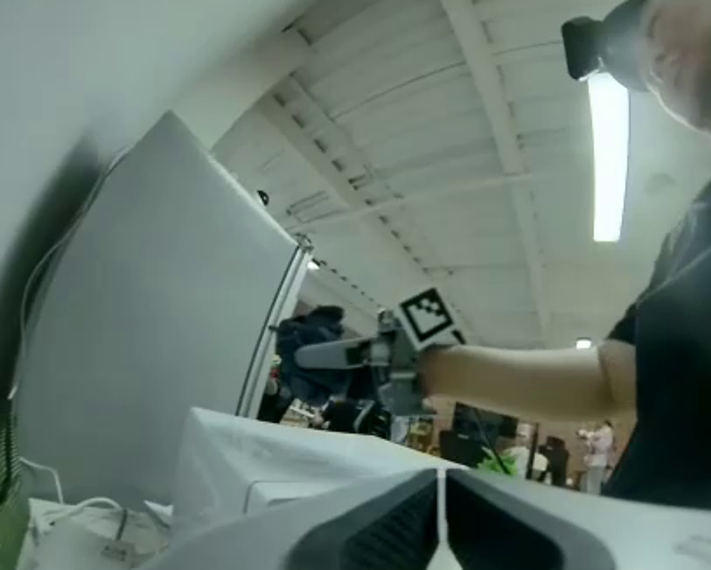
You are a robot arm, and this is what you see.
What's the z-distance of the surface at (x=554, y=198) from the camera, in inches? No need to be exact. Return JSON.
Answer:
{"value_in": 68}
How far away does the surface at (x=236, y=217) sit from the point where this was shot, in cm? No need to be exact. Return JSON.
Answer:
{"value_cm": 69}
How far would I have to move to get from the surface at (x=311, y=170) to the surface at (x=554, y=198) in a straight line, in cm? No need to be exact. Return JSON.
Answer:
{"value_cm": 203}
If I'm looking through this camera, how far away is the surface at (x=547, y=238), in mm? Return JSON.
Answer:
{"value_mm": 2094}
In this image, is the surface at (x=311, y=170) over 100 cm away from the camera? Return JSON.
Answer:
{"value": true}
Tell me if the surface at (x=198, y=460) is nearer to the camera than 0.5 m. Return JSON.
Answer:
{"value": true}
